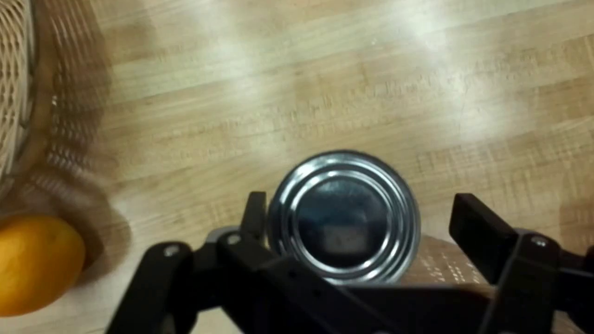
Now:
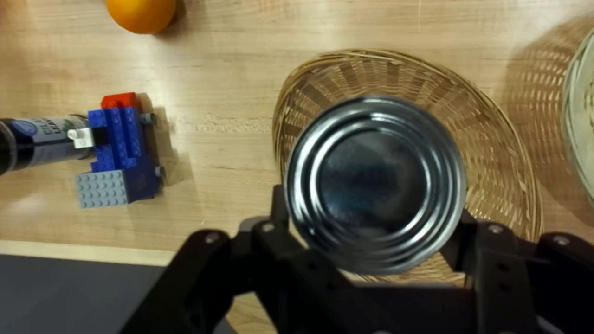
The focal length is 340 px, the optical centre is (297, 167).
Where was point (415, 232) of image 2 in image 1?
moved
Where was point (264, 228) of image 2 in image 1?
on the gripper
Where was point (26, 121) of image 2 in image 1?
out of view
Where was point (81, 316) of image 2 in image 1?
out of view
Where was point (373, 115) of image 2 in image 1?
moved
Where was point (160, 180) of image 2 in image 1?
out of view
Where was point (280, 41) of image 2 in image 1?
hidden
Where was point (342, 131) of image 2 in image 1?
moved
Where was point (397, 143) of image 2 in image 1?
moved
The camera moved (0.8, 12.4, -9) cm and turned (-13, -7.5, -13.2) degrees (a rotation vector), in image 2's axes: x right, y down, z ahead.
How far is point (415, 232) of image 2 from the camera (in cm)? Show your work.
In image 1: it moved, so can't triangulate
Estimated depth ≈ 12.2 cm
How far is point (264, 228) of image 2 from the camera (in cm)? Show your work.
In image 1: it moves with the camera, so can't triangulate
Estimated depth ≈ 11.9 cm
